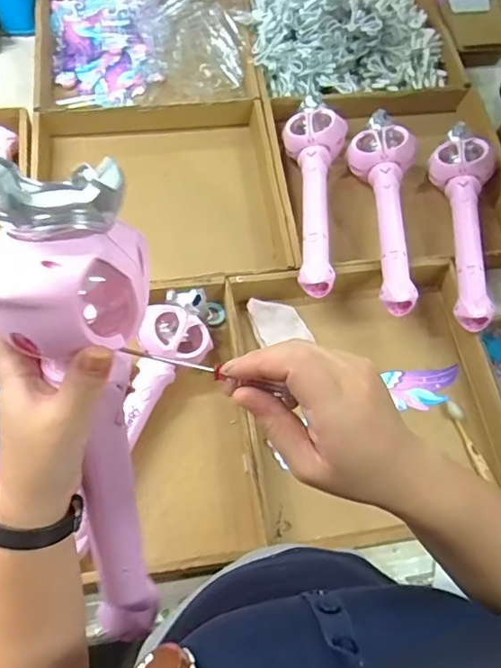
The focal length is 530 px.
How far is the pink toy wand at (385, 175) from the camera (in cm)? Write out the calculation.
Endpoints: (383, 110), (385, 307)
True size ~ 30.5 cm
Size in the image = sqrt((385 - 383)**2 + (307 - 110)**2) = 197 px
Distance from the camera = focal length * true size / size in the image = 530 * 30.5 / 197 = 82.1 cm
